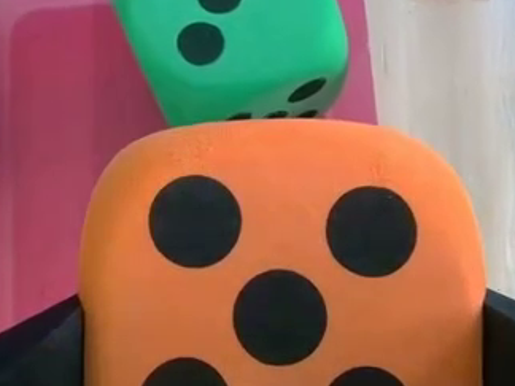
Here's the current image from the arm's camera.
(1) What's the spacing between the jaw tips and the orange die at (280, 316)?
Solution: 15 mm
